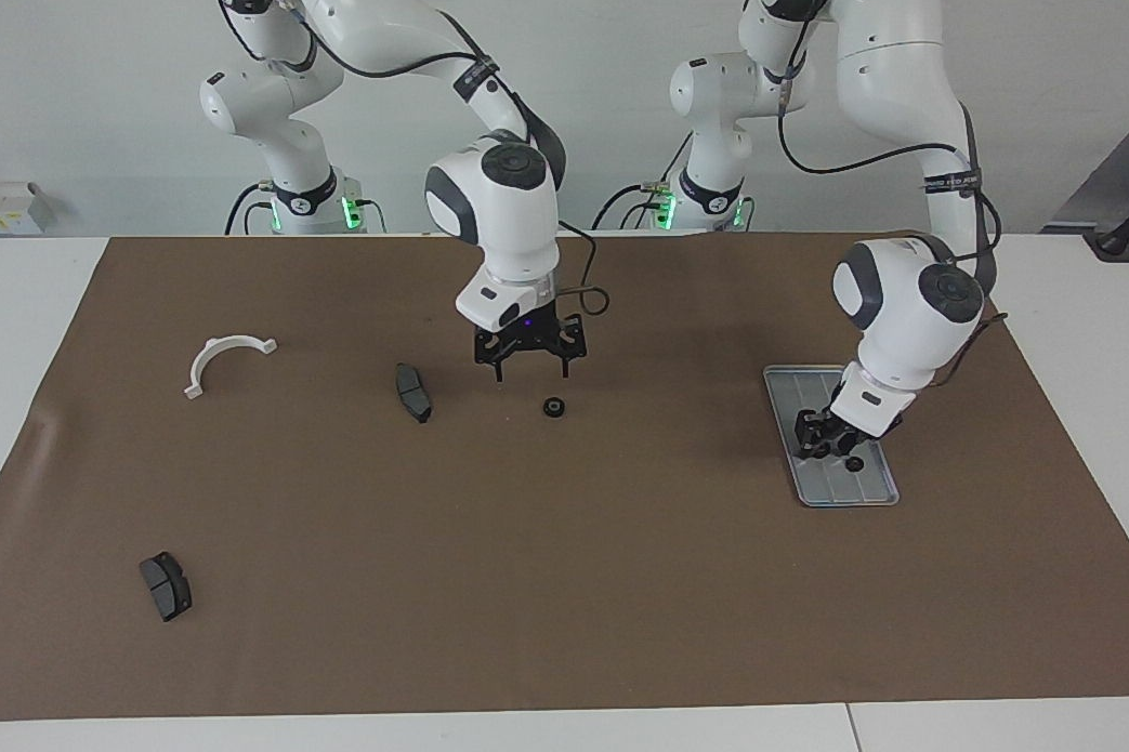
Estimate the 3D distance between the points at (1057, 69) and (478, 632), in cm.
202.7
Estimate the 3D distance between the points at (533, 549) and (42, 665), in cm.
60.9
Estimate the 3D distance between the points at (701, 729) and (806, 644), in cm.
17.3
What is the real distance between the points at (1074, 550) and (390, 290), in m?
1.091
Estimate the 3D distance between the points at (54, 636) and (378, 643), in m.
0.398
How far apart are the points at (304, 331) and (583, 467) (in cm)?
51.4
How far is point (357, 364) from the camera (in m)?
1.070
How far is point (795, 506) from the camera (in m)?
0.935
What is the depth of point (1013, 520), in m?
0.935
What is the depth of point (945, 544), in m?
0.909
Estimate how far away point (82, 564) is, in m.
0.868
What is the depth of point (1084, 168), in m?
1.995
